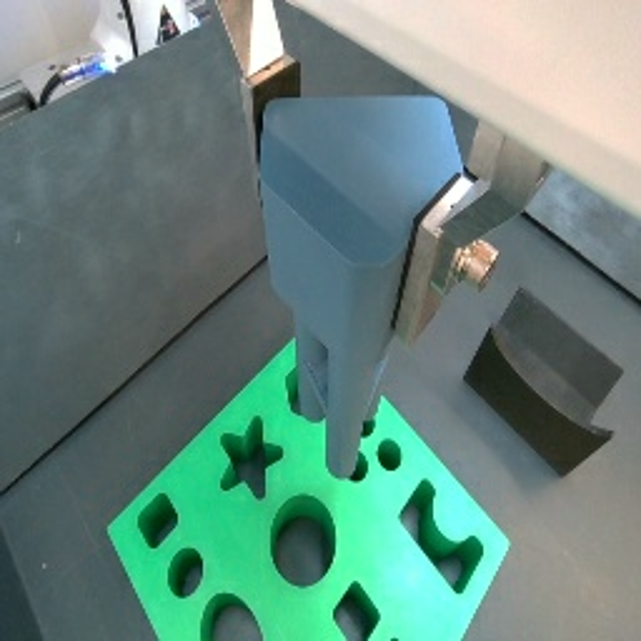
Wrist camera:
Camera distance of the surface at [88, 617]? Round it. about 32 centimetres
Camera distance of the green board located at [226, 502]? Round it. about 32 centimetres
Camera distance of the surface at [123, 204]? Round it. about 37 centimetres
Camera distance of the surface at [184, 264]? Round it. about 43 centimetres
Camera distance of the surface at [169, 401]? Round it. about 41 centimetres
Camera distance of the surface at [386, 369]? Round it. about 44 centimetres
